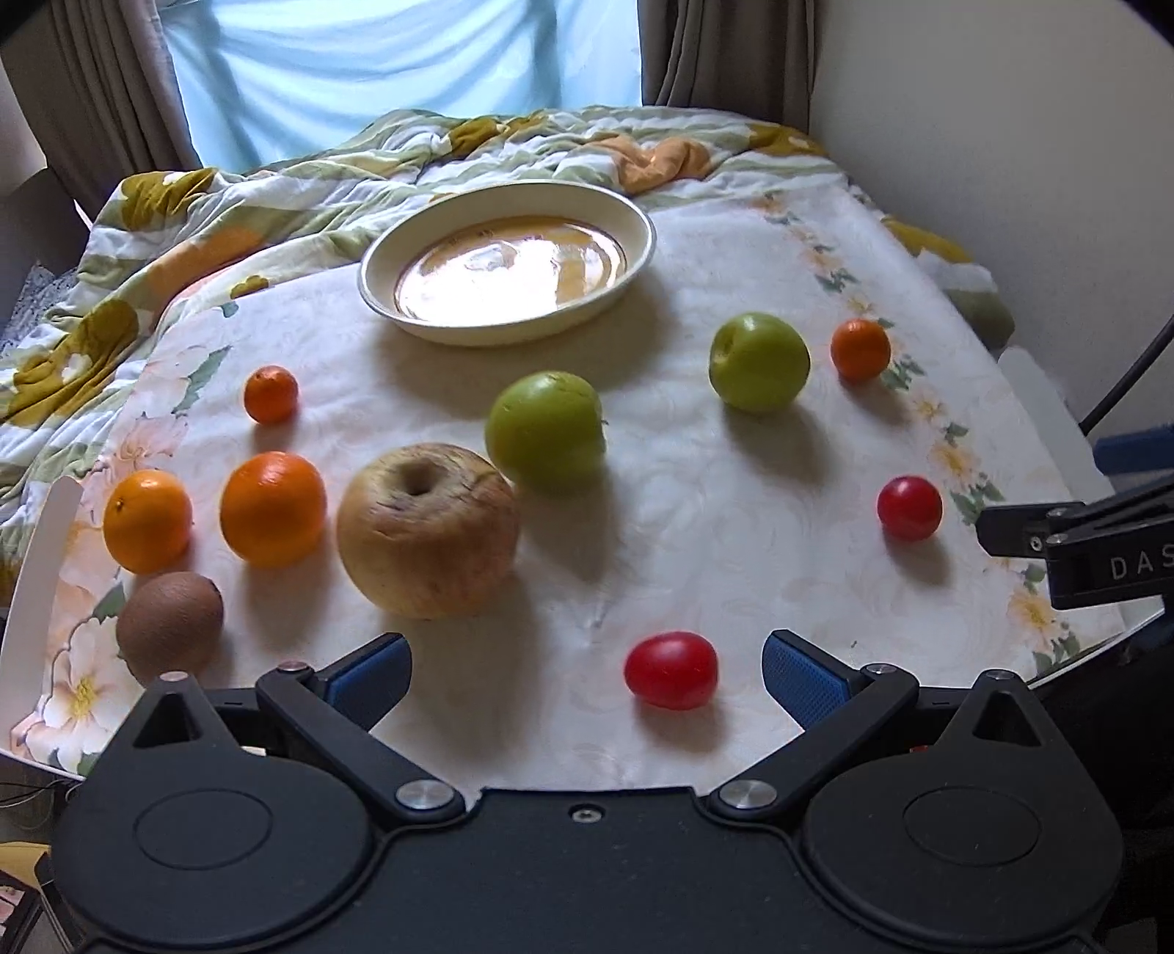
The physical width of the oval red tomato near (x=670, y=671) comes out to 34 millimetres.
